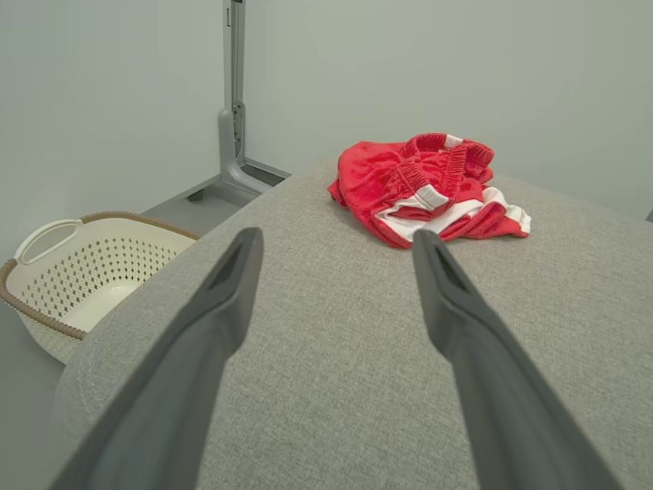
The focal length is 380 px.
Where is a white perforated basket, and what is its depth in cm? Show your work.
Position in the image: (63, 286)
Edges: (24, 321), (137, 214)
Size in pixels = √((137 − 24)² + (321 − 214)²) = 156 px
True size ≈ 24.4 cm
Depth = focal length × true size ÷ size in pixels = 380 × 24.4 ÷ 156 = 59.4 cm
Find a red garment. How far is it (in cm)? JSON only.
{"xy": [409, 187], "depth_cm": 31.9}
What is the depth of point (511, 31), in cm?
68.7
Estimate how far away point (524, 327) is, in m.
0.27
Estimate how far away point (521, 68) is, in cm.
70.6
